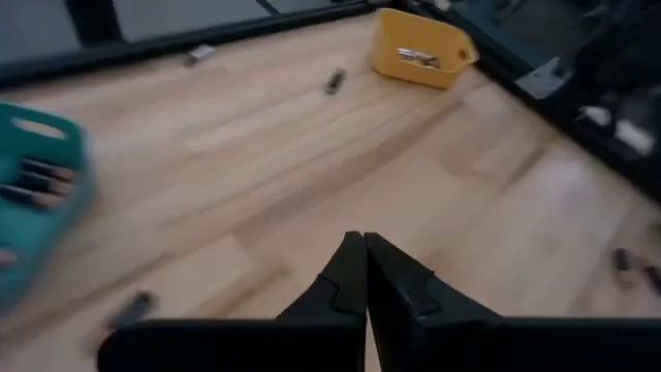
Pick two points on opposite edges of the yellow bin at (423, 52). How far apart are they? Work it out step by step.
Real span ≈ 15.3 cm
Opposite edges: (375, 39), (475, 61)
Span in the image = sqrt((475 - 375)^2 + (61 - 39)^2) = 102 px
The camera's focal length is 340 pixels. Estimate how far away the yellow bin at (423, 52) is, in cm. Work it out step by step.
Depth = focal length * real span / span in the image = 340 * 15.3 / 102 = 51.0 cm
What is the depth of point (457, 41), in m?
0.539
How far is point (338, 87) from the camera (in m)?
0.468
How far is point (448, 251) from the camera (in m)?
0.352
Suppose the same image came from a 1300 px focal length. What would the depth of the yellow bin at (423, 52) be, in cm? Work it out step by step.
Depth = focal length * real span / span in the image = 1300 * 15.3 / 102 = 195.0 cm
